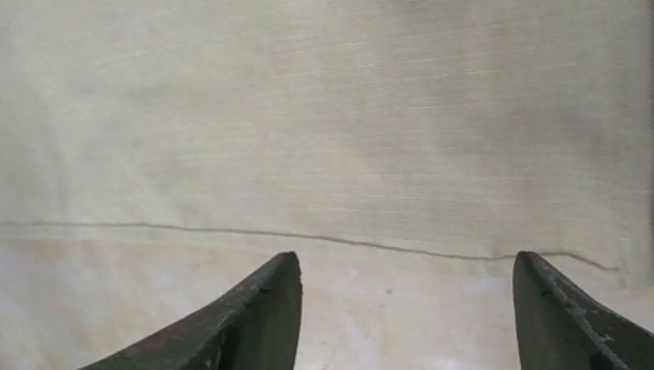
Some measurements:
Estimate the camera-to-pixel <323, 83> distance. about 24.7cm
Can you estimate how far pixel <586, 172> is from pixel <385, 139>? about 7.7cm
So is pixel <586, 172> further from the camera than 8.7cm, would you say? yes
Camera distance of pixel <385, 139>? about 23.8cm
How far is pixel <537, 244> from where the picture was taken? about 21.4cm
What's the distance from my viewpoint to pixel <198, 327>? about 10.1cm
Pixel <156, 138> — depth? about 32.1cm
